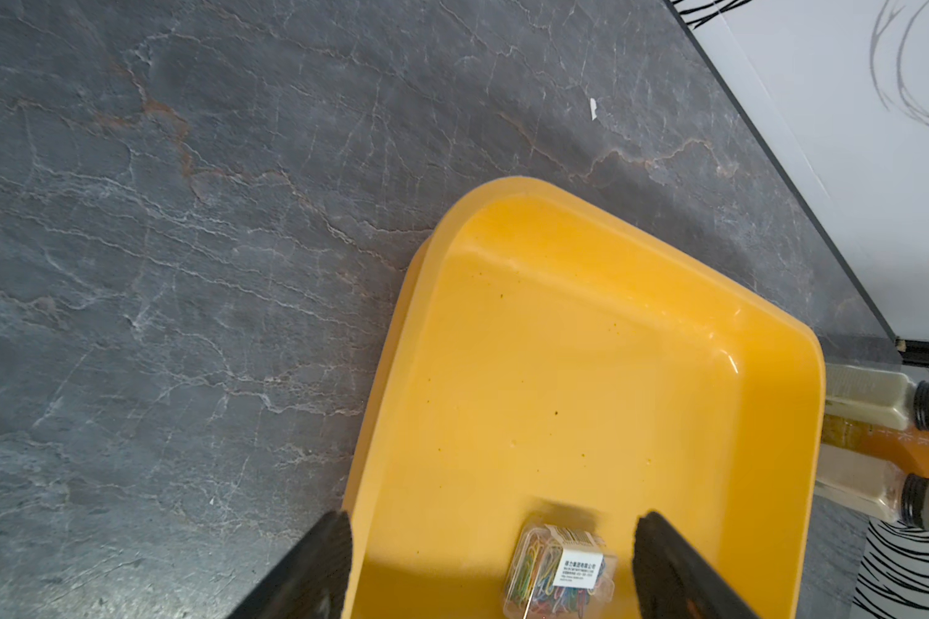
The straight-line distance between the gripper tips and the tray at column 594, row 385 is 8.2 inches.
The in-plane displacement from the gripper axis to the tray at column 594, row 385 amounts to 2.8 inches to the right and 3.9 inches down.
